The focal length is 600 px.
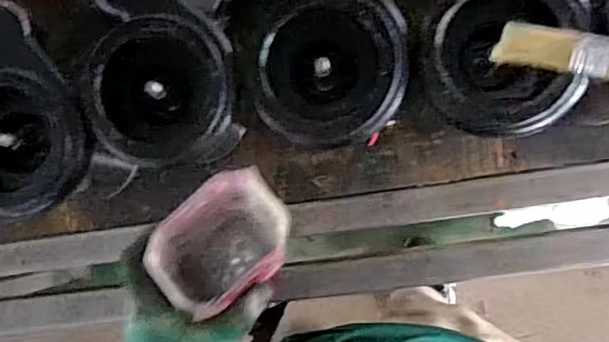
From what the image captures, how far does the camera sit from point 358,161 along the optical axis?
2.015ft

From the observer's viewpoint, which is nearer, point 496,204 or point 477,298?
point 496,204

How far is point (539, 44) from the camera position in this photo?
1.146ft

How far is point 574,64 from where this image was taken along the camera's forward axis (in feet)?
1.109

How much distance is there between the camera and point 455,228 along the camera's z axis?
1.286m

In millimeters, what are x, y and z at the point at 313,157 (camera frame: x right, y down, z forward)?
(8, -13, 620)

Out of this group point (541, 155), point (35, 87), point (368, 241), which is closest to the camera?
point (35, 87)

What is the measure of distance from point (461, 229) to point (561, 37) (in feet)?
3.208

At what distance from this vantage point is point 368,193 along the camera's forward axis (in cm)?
61.6

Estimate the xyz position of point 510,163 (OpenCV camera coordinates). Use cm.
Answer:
(20.3, -0.6, 60.6)

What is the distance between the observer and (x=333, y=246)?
4.326ft

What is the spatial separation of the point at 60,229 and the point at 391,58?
419 mm

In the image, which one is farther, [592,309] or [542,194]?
[592,309]

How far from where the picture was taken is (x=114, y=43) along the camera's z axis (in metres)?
0.459

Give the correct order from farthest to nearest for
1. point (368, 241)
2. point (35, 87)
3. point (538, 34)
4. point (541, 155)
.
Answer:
point (368, 241)
point (541, 155)
point (35, 87)
point (538, 34)

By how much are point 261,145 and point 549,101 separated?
0.294 m

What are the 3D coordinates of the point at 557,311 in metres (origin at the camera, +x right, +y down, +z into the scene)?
(0.554, 0.314, 1.334)

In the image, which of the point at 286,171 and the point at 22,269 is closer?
the point at 286,171

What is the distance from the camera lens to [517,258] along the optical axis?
621 millimetres

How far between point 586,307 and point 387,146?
3.143 feet

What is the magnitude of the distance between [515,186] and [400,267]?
14.1cm

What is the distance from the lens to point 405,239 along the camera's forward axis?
52.20 inches

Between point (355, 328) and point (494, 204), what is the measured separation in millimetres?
217
